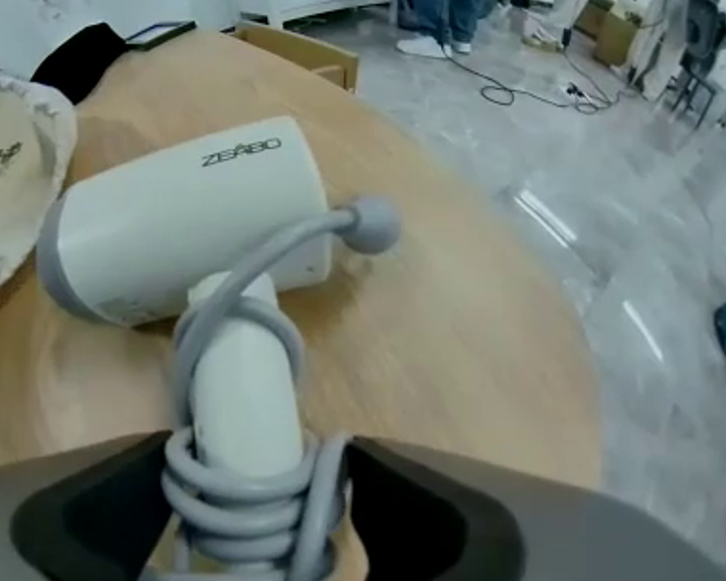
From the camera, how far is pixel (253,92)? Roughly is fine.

That's 228 millimetres.

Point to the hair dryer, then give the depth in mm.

(186,216), 82 millimetres

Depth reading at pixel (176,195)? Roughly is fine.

81 millimetres, roughly.

